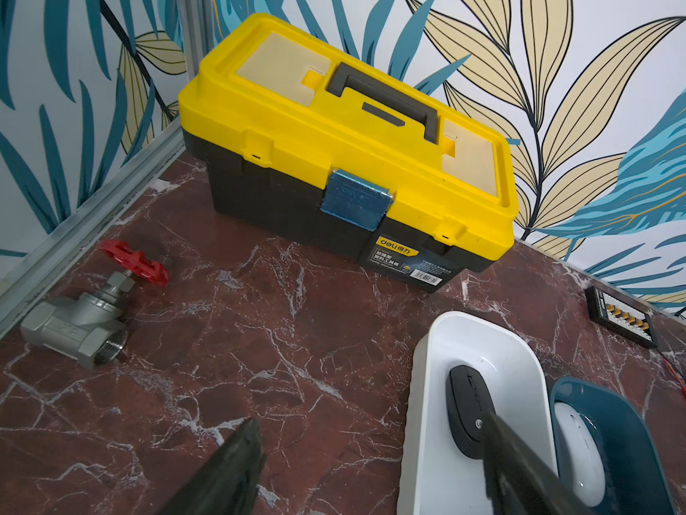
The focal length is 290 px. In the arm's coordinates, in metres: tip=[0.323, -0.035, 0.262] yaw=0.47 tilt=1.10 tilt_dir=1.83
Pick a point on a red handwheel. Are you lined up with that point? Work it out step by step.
Red handwheel: pixel (137, 262)
Spot straight below the gripper: (271, 455)
Error right in the image ≈ -0.154 m
Error up in the image ≈ 0.141 m
Image right, in the arm's axes = (cos(yaw), sin(yaw)) = (cos(0.47), sin(0.47)) = (0.892, 0.453)
Image up, in the arm's axes = (-sin(yaw), cos(yaw)) = (-0.453, 0.892)
Move = error right × image right + error up × image up = -0.154 × (0.892, 0.453) + 0.141 × (-0.453, 0.892) = (-0.201, 0.056) m
New position = tip + move = (0.323, -0.035) + (-0.201, 0.056) = (0.122, 0.021) m
Length of the move = √((-0.201)² + 0.056²) = 0.209 m
Lined up (within 0.02 m)? 0.209 ≥ 0.02, so no
